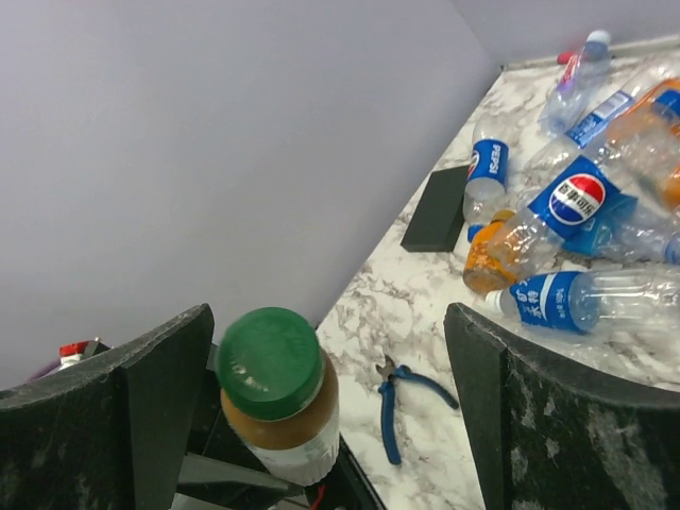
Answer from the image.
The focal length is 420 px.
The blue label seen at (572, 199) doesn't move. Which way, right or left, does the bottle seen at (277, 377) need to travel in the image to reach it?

right

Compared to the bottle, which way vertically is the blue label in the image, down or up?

up

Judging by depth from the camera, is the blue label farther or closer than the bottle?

farther

